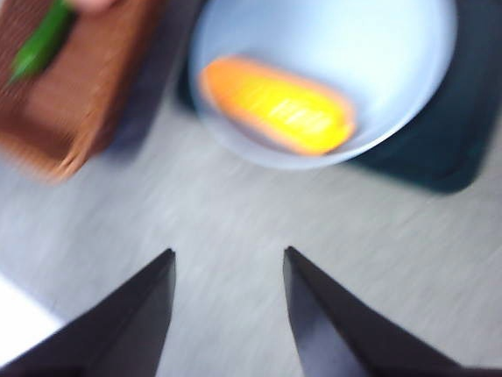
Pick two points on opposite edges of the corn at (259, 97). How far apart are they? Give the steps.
Real span ≈ 13.7 cm
Endpoints: (201, 74), (351, 136)
Span in the image = √((351 - 201)² + (136 - 74)²) = 162 px
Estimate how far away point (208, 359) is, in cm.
34.1
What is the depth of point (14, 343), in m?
0.43
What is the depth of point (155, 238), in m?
0.38
